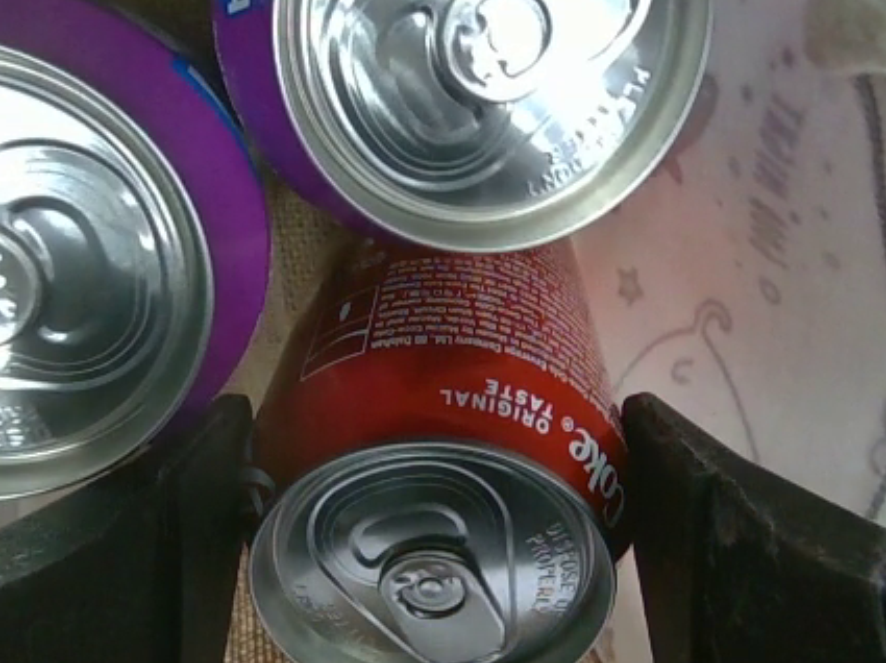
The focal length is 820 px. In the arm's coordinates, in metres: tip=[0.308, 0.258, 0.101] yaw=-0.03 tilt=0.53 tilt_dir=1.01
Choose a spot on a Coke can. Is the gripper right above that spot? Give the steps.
Coke can: at (438, 445)
Spot straight below the gripper: (439, 408)
Gap right in the picture ≈ -0.009 m
Gap up in the picture ≈ 0.015 m (measured in the arm's xy plane; from this camera angle, the point appears below the landing spot)
Picture right, in the arm's axes = (cos(yaw), sin(yaw)) = (cos(-0.03), sin(-0.03)) = (1.000, -0.030)
Picture up, in the arm's axes = (-sin(yaw), cos(yaw)) = (0.030, 1.000)
Move = gap right × picture right + gap up × picture up = -0.009 × (1.000, -0.030) + 0.015 × (0.030, 1.000) = (-0.009, 0.015) m
Goal = tip + move = (0.308, 0.258) + (-0.009, 0.015) = (0.299, 0.273) m
Length of the move = √((-0.009)² + 0.015²) = 0.017 m
Lined up (within 0.02 m)? 0.017 < 0.02, so yes
